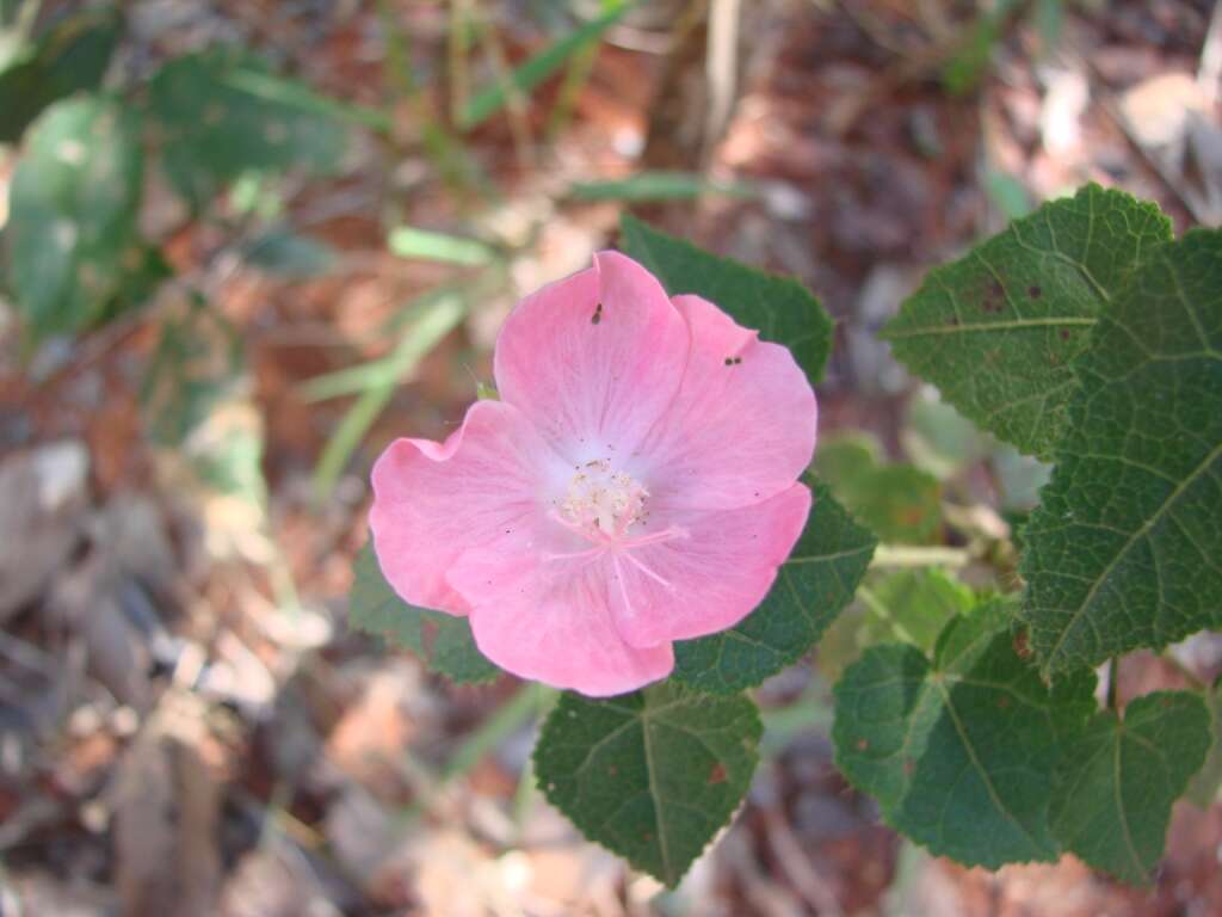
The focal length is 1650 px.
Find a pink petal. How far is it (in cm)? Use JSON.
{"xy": [553, 622], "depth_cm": 21.3}
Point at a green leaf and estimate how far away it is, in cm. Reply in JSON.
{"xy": [1025, 312], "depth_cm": 21.6}
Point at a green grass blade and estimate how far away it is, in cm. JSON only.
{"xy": [386, 387], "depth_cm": 41.8}
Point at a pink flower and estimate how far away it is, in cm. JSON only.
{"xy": [604, 482], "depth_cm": 23.0}
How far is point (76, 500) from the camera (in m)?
0.448
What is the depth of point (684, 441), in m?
0.226
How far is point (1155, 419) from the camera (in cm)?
18.5
